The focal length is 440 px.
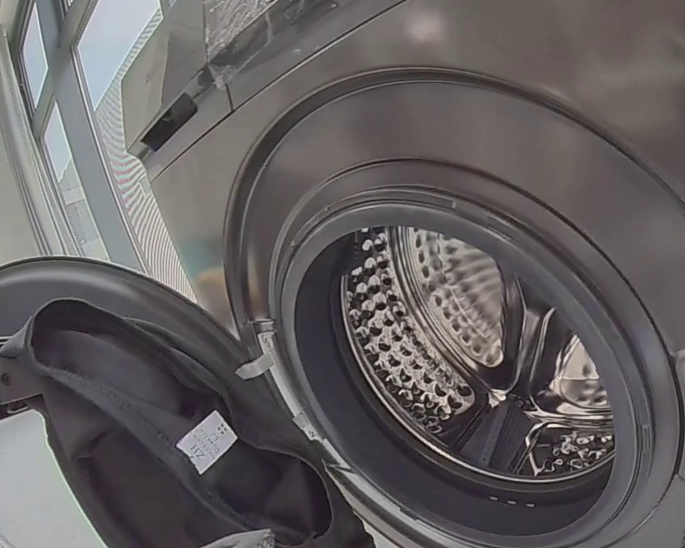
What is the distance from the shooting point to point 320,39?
9.52 inches

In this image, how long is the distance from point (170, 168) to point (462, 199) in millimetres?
310

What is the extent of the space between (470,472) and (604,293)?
0.967 ft

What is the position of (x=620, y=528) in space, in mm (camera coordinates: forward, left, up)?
(224, -181, -175)

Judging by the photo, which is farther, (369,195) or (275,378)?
(275,378)

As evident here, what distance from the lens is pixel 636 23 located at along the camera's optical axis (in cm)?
13.2

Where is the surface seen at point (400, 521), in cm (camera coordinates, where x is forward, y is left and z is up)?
(41.4, -5.0, -25.9)

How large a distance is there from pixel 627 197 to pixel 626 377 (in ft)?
0.320

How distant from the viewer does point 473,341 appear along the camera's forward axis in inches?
24.94

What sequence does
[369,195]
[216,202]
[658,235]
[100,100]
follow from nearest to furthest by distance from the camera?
[658,235] → [369,195] → [216,202] → [100,100]

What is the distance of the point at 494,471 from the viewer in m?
0.398

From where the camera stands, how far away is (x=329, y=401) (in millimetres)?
422

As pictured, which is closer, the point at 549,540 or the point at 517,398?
the point at 549,540

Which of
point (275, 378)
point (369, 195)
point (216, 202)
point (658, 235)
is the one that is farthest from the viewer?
point (275, 378)

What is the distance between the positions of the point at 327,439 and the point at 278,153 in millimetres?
283

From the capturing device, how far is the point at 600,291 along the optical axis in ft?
0.628

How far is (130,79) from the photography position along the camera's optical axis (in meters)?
0.436

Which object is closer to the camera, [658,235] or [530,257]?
[658,235]

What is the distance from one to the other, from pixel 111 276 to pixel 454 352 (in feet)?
1.577

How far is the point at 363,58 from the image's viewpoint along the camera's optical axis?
0.229 m

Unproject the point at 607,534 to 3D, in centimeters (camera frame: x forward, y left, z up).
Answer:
(23.3, -17.6, -18.4)

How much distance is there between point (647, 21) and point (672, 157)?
57 millimetres

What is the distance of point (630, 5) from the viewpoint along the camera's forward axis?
0.131m
